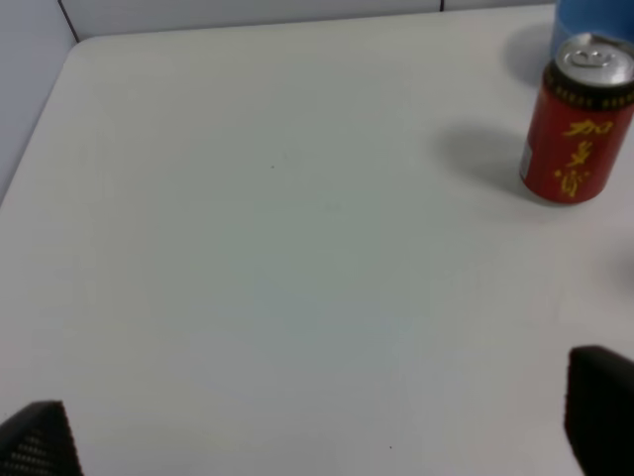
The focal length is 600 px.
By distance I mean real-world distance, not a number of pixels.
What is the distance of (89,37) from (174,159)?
258 mm

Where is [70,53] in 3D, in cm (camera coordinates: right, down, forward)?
(-27.4, -20.3, 68.1)

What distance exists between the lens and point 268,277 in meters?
0.454

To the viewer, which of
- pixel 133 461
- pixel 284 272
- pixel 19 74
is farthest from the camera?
pixel 19 74

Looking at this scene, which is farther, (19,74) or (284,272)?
(19,74)

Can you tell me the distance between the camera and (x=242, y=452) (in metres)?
0.367

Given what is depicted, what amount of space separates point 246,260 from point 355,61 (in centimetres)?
27.7

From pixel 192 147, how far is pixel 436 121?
0.745 ft

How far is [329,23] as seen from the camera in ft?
2.247

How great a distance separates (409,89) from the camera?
0.594 metres

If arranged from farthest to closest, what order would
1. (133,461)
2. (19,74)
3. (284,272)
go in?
(19,74) > (284,272) > (133,461)

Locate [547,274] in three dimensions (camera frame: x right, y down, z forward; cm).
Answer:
(16.7, 2.9, 43.8)

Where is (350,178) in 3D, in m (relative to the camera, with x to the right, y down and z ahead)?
(0.030, -0.049, 0.518)

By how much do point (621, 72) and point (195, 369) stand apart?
34.1cm

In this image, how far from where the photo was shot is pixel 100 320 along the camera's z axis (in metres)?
0.439

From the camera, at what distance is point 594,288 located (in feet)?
1.402

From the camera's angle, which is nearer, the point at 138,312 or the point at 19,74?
the point at 138,312

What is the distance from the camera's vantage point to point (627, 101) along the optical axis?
39.5cm

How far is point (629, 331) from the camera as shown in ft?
1.323

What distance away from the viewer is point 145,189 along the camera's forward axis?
1.727ft

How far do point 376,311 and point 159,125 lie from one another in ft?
0.973

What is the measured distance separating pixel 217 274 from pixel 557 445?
25.7 centimetres

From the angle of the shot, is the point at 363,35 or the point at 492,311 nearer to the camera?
the point at 492,311
